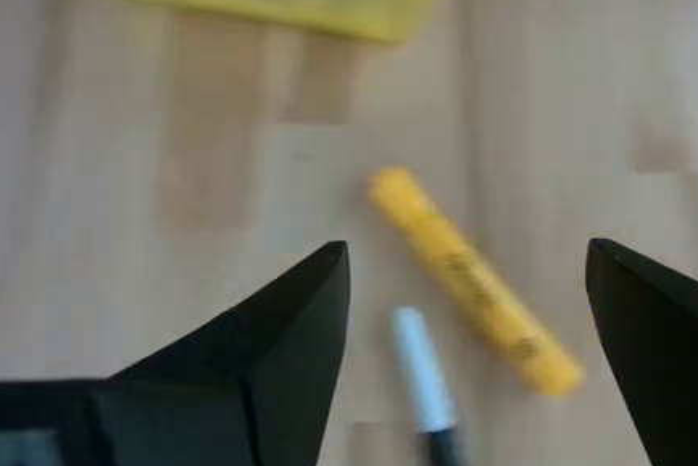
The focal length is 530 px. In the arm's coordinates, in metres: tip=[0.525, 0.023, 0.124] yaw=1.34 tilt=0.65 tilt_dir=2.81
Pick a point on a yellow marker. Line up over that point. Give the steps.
Yellow marker: pixel (473, 279)
Where the gripper would land: (432, 303)
Gap right in the picture ≈ 0.016 m
Gap up in the picture ≈ 0.009 m
Picture right, in the arm's axes = (cos(yaw), sin(yaw)) = (cos(1.34), sin(1.34)) = (0.229, 0.973)
Picture up, in the arm's axes = (-sin(yaw), cos(yaw)) = (-0.973, 0.229)
Move = gap right × picture right + gap up × picture up = 0.016 × (0.229, 0.973) + 0.009 × (-0.973, 0.229) = (-0.005, 0.018) m
Target = tip + move = (0.525, 0.023) + (-0.005, 0.018) = (0.520, 0.041) m
Length of the move = √((-0.005)² + 0.018²) = 0.019 m
Lined up already (within 0.02 m)? 0.019 < 0.02, so yes
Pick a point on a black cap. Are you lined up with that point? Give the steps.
Black cap: pixel (444, 450)
Where the gripper would land: (432, 303)
Gap right in the picture ≈ 0.004 m
Gap up in the picture ≈ -0.058 m
Picture right, in the arm's axes = (cos(yaw), sin(yaw)) = (cos(1.34), sin(1.34)) = (0.229, 0.973)
Picture up, in the arm's axes = (-sin(yaw), cos(yaw)) = (-0.973, 0.229)
Move = gap right × picture right + gap up × picture up = 0.004 × (0.229, 0.973) + (-0.058) × (-0.973, 0.229) = (0.057, -0.009) m
Target = tip + move = (0.525, 0.023) + (0.057, -0.009) = (0.582, 0.014) m
Length of the move = √(0.057² + (-0.009)²) = 0.058 m
Lined up (within 0.02 m)? 0.058 ≥ 0.02, so no
